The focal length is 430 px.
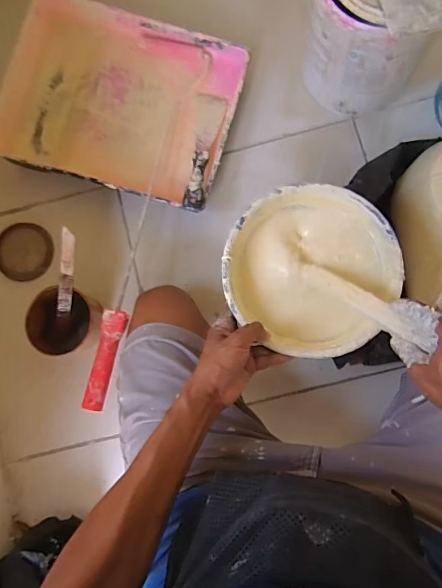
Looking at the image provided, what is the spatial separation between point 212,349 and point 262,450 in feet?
0.409

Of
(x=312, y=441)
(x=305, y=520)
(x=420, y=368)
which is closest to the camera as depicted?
(x=305, y=520)

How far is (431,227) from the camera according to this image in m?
0.586

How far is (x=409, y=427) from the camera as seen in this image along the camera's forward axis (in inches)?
19.37

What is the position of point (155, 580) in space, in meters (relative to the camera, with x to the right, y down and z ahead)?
(-0.062, 0.274, 0.406)

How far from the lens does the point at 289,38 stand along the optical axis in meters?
0.729

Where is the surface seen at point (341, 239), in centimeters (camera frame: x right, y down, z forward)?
(14.8, -6.7, 52.6)

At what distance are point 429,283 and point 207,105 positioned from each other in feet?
1.464

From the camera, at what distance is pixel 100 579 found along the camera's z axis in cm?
32.4

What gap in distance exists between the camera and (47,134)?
76.4cm

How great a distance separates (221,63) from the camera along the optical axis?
2.314 ft

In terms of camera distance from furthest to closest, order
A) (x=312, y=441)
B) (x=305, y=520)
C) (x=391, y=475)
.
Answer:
(x=312, y=441), (x=391, y=475), (x=305, y=520)

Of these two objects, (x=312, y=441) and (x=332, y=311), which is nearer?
(x=332, y=311)

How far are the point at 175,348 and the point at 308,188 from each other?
0.824 feet

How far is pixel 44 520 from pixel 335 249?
0.593m

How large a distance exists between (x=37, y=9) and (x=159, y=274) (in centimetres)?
46.7

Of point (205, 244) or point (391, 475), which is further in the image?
point (205, 244)

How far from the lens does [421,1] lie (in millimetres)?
498

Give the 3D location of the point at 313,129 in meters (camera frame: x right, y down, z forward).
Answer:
(0.151, -0.269, 0.703)

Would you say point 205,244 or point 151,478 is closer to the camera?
point 151,478

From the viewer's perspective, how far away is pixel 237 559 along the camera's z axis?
310 mm

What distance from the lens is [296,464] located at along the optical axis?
1.503ft

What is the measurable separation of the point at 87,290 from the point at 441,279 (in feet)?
1.746
